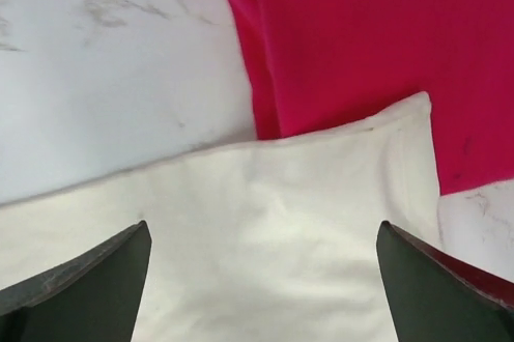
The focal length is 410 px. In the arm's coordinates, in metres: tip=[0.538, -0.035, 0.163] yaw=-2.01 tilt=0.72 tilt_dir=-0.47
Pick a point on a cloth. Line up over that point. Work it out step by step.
Cloth: at (355, 19)
Where the gripper would land: (258, 177)
Gap right in the image ≈ 0.047 m
Gap up in the image ≈ 0.090 m
Image right, in the arm's axes = (cos(yaw), sin(yaw)) = (cos(-2.01), sin(-2.01)) = (-0.425, -0.905)
Image up, in the arm's axes = (-sin(yaw), cos(yaw)) = (0.905, -0.425)
Move = gap right * image right + gap up * image up = 0.047 * (-0.425, -0.905) + 0.090 * (0.905, -0.425) = (0.061, -0.081) m
New position = tip + move = (0.538, -0.035) + (0.061, -0.081) = (0.599, -0.116) m
Distance to move = sqrt(0.061^2 + (-0.081)^2) = 0.101 m
Already lined up (within 0.02 m)? 0.101 >= 0.02, so no
